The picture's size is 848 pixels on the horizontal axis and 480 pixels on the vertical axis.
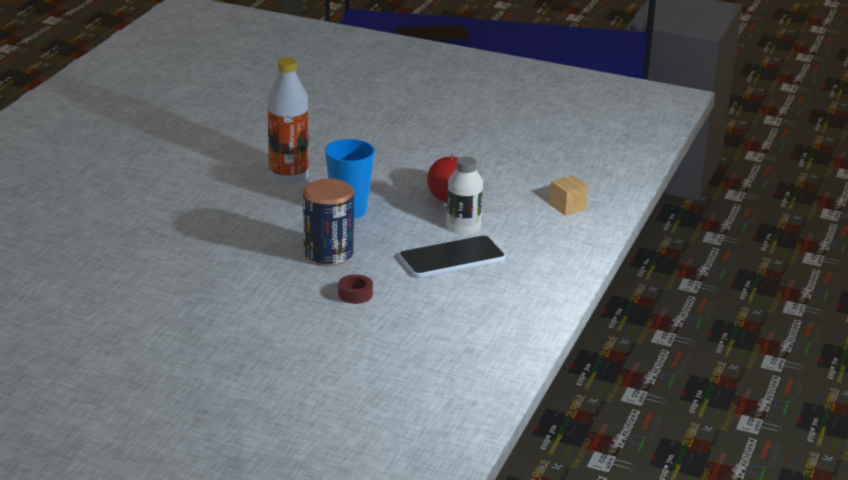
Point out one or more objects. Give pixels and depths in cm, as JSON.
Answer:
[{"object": "cup", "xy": [352, 168], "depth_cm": 250.7}, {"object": "block", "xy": [568, 195], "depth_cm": 257.4}]

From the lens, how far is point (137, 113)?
286.4 cm

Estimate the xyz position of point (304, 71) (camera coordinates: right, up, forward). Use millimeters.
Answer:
(-219, 309, 3038)

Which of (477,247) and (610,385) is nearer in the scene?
(477,247)

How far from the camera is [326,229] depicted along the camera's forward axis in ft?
7.881

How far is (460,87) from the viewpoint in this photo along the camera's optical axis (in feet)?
9.832

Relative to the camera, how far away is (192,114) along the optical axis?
2.867 m

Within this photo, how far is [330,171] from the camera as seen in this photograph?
252.7 centimetres

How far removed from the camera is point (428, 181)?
2.599 metres

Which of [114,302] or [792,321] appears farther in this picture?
[792,321]

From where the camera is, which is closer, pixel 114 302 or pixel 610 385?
pixel 114 302

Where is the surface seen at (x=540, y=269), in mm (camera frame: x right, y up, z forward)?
(172, -44, 2446)

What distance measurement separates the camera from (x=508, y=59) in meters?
3.113

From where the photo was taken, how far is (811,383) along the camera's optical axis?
132.05 inches

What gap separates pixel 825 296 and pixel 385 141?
4.291 ft

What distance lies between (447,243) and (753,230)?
1594 millimetres

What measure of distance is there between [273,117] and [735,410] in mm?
1198

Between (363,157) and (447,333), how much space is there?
399 mm
